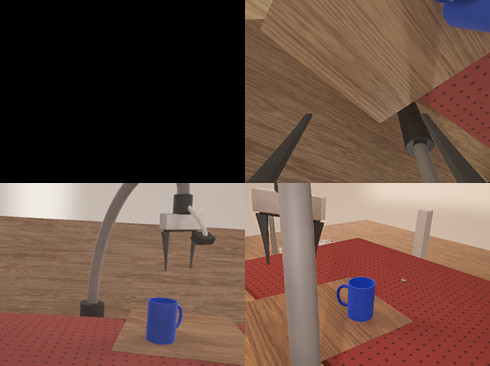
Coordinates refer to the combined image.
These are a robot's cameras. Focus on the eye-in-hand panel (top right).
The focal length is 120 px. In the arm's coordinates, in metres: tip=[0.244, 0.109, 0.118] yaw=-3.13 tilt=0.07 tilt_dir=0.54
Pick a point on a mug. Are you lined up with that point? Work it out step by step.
Mug: pixel (467, 14)
Going straight down, the gripper lands at: (371, 60)
Error right in the picture ≈ 0.125 m
Error up in the picture ≈ 0.087 m
Picture right, in the arm's axes = (cos(yaw), sin(yaw)) = (cos(-3.13), sin(-3.13)) = (-1.000, -0.012)
Picture up, in the arm's axes = (-sin(yaw), cos(yaw)) = (0.012, -1.000)
Move = error right × picture right + error up × picture up = 0.125 × (-1.000, -0.012) + 0.087 × (0.012, -1.000) = (-0.124, -0.088) m
Target = tip + move = (0.244, 0.109) + (-0.124, -0.088) = (0.120, 0.021) m
Distance to move = √((-0.124)² + (-0.088)²) = 0.152 m
Lined up (within 0.02 m)? 0.152 ≥ 0.02, so no
